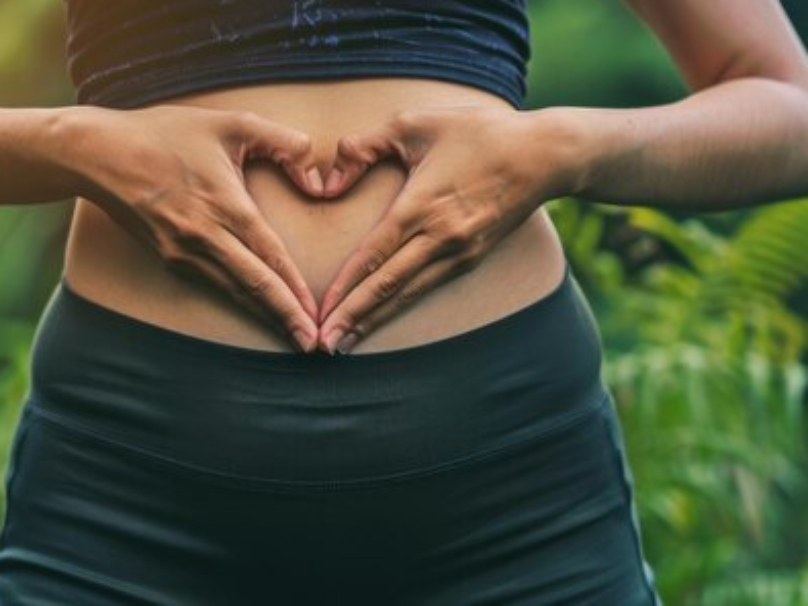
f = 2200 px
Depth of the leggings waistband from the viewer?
About 4.1 feet from the camera.
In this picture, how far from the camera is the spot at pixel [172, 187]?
It's 4.2 feet away.
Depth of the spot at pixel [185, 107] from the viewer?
Depth: 4.2 feet.
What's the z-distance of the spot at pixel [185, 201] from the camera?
Approximately 4.1 feet.
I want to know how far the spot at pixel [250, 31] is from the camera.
About 4.3 feet.
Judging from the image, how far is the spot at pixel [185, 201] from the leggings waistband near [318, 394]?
Looks like 0.4 feet.
